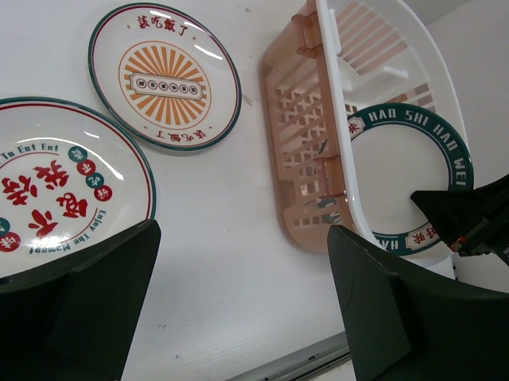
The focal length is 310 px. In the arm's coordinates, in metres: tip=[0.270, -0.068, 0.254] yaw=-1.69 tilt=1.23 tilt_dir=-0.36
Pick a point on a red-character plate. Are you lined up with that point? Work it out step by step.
Red-character plate: at (56, 186)
Going straight down, the gripper lands at: (127, 256)
Offset right in the picture ≈ -0.078 m
Offset up in the picture ≈ 0.065 m
Picture right, in the arm's axes = (cos(yaw), sin(yaw)) = (cos(-1.69), sin(-1.69)) = (-0.119, -0.993)
Picture up, in the arm's axes = (-sin(yaw), cos(yaw)) = (0.993, -0.119)
Move = offset right × picture right + offset up × picture up = -0.078 × (-0.119, -0.993) + 0.065 × (0.993, -0.119) = (0.074, 0.070) m
Target = tip + move = (0.270, -0.068) + (0.074, 0.070) = (0.344, 0.002) m
Length of the move = √(0.074² + 0.070²) = 0.102 m
Lined up (within 0.02 m)? 0.102 ≥ 0.02, so no
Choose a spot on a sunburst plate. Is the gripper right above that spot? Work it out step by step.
Sunburst plate: at (163, 77)
Going straight down, the gripper lands at: (127, 256)
Offset right in the picture ≈ 0.016 m
Offset up in the picture ≈ 0.231 m
Picture right, in the arm's axes = (cos(yaw), sin(yaw)) = (cos(-1.69), sin(-1.69)) = (-0.119, -0.993)
Picture up, in the arm's axes = (-sin(yaw), cos(yaw)) = (0.993, -0.119)
Move = offset right × picture right + offset up × picture up = 0.016 × (-0.119, -0.993) + 0.231 × (0.993, -0.119) = (0.227, -0.043) m
Target = tip + move = (0.270, -0.068) + (0.227, -0.043) = (0.497, -0.111) m
Length of the move = √(0.227² + (-0.043)²) = 0.231 m
Lined up (within 0.02 m)? 0.231 ≥ 0.02, so no
